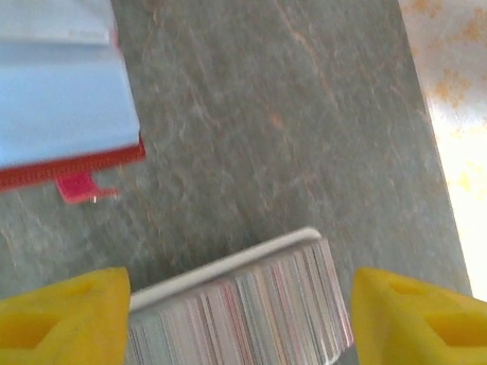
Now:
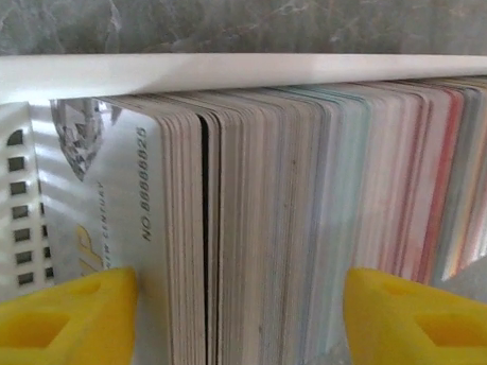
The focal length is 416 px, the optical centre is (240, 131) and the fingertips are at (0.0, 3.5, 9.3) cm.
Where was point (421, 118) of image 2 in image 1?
[203, 306]
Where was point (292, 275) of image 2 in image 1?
out of view
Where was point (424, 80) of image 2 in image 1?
[219, 276]
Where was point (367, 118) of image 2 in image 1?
[161, 322]
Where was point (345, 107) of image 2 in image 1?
[144, 321]
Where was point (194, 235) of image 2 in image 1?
out of view
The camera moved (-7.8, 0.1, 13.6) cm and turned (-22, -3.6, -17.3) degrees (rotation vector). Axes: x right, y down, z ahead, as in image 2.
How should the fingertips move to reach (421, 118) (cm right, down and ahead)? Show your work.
Match in image 1: (203, 306)
Lens distortion: small
Without the rotation = (203, 306) rotated by (22, 3.6, 17.3) degrees = (208, 125)
Disparity in x = 208 - 421 = -213 px
Pixels from centre = 208 - 240 = -32 px
Depth = (focal length * move right - pixels from centre * move ahead) / disparity = (416 * (-7.8) - (-32) * 13.6) / (-213) = (-3244.8 - (-435.2)) / (-213) = -2809.6 / (-213) = 13.2 cm
Right of the camera = (x - centre x) * depth / focal length = (421 - 240) * 13.2 / 416 = 5.7 cm
Down from the camera = (y - centre y) * depth / focal length = (118 - 131) * 13.2 / 416 = -0.4 cm
Offset = (right, down, depth) - fingertips = (5.7, -0.4, 13.2) - (0.0, 3.5, 9.3) = (5.7, -3.9, 3.9) cm
Would the fingertips close on that exact spot? no
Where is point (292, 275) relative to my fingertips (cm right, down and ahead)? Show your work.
Match in image 1: out of view, so can't triangulate
Depth by eye: about 10.9 cm
Right of the camera = (x - centre x) * depth / focal length = (292 - 240) * 10.9 / 416 = 1.4 cm
Down from the camera = (y - centre y) * depth / focal length = (275 - 131) * 10.9 / 416 = 3.8 cm
Offset = (right, down, depth) - fingertips = (1.4, 3.8, 10.9) - (0.0, 3.5, 9.3) = (1.4, 0.3, 1.6) cm
Would the fingertips close on that exact spot? maybe
